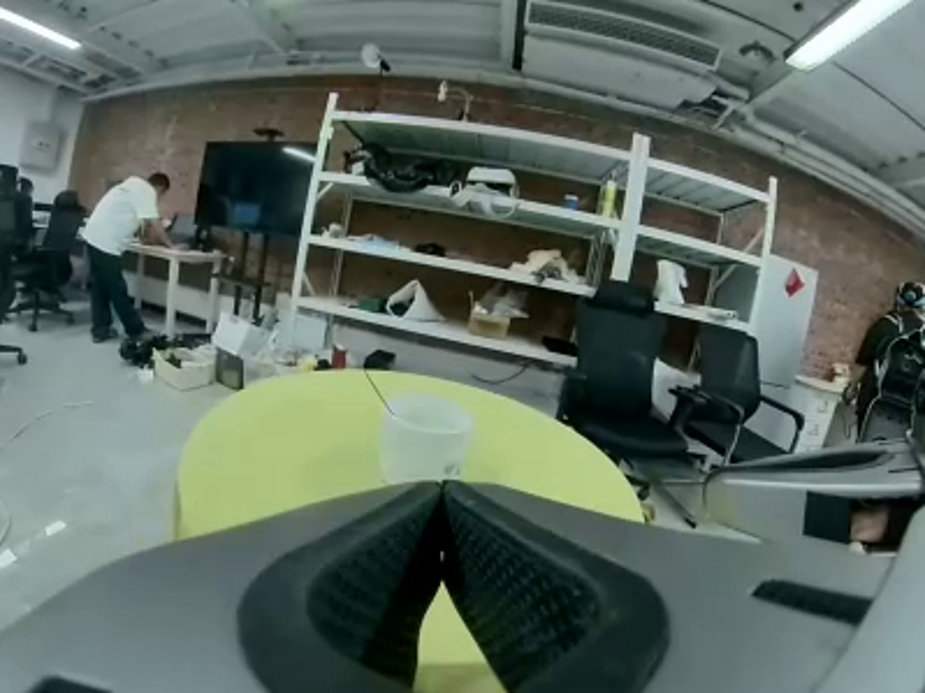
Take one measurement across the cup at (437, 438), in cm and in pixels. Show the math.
Real size ≈ 10.4 cm
Endpoints: (381, 438), (469, 438)
Apparent size = 469 - 381 = 88 px
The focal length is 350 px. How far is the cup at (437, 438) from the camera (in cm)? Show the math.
Distance = focal length × real size / apparent size = 350 × 10.4 / 88 = 41.4 cm
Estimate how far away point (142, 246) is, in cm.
277.0
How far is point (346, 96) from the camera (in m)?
3.093
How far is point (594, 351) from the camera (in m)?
1.933
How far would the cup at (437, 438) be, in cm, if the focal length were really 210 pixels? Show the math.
Distance = focal length × real size / apparent size = 210 × 10.4 / 88 = 24.8 cm
